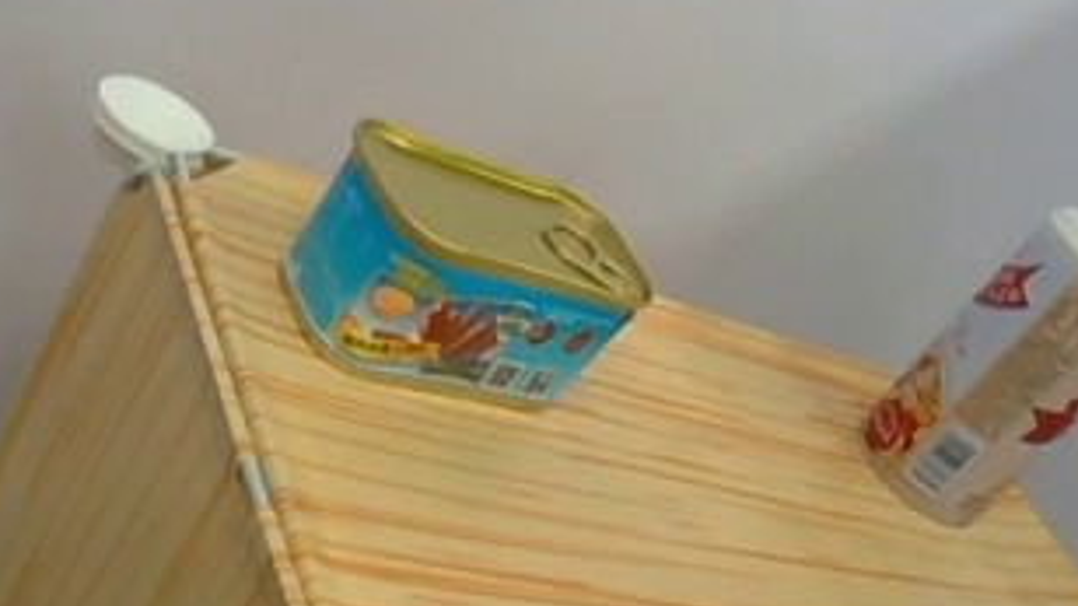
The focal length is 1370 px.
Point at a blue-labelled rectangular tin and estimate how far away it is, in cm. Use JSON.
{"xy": [463, 267], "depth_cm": 36.3}
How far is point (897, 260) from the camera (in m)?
0.824
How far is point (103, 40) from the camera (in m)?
0.531
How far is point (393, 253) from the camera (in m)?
0.354
